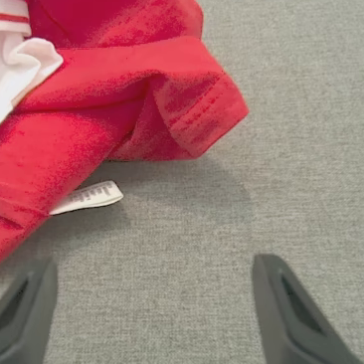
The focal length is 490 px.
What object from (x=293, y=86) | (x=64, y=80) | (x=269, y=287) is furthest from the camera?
(x=293, y=86)

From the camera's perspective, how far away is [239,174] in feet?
0.787

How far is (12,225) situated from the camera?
0.194 meters

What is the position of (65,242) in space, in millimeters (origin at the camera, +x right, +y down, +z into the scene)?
(-53, 27, 218)

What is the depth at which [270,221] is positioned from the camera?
0.727 feet

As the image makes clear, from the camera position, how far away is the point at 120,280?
0.205 metres

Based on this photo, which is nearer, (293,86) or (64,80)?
(64,80)

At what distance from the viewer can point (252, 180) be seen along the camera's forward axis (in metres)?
0.238

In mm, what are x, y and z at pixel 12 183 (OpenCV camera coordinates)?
(-69, 1, 196)

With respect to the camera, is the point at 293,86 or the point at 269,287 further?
the point at 293,86

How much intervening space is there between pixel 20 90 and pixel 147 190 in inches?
2.91

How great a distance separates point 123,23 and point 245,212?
0.351 feet

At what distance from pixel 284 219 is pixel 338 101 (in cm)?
8.6

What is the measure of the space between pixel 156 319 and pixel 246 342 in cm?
3.6

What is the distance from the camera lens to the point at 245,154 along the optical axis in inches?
9.80

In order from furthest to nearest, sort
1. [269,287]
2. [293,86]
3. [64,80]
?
1. [293,86]
2. [64,80]
3. [269,287]

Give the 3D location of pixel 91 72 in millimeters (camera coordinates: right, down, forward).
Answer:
(-39, -46, 213)

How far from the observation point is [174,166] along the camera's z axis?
245 mm

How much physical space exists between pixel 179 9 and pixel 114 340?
0.497ft

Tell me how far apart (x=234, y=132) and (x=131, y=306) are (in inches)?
4.28

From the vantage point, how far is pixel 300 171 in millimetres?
240

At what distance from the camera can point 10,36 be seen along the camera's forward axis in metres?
0.239
